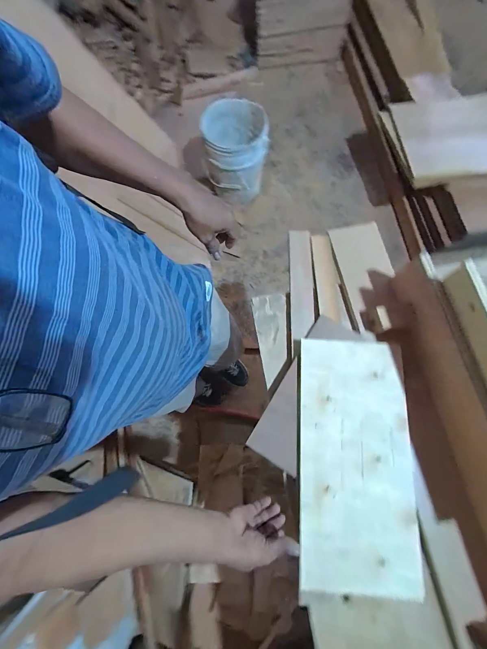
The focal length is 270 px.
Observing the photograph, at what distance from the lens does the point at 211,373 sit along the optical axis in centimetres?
120.6

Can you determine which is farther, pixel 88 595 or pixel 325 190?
pixel 325 190

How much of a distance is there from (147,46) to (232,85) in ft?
1.994

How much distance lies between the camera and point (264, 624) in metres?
0.850

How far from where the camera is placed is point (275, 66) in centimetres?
184.3

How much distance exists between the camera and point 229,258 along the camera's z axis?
1490 mm

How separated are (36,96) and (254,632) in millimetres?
1344

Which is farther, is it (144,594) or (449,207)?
(449,207)

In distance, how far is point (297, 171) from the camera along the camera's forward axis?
163.9 cm

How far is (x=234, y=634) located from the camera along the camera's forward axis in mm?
859

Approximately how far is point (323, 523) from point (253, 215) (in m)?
1.506

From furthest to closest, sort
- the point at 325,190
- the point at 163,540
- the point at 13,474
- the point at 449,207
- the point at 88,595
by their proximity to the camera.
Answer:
the point at 325,190 > the point at 449,207 > the point at 88,595 > the point at 163,540 > the point at 13,474

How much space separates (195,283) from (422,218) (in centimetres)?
143.3

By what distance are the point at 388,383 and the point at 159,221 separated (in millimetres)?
1075

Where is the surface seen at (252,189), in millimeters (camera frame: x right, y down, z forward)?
(50, -740, 1459)

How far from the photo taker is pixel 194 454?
3.875 feet

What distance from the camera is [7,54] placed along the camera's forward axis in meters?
0.182

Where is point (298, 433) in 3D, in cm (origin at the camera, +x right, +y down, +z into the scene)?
(10.1, 19.8, 48.2)

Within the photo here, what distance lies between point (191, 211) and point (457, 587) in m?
0.733

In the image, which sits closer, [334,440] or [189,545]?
[189,545]

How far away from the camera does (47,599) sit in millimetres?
751

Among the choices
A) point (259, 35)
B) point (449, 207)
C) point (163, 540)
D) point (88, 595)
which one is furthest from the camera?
point (259, 35)

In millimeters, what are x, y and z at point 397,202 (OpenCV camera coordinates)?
(855, -675, 1471)
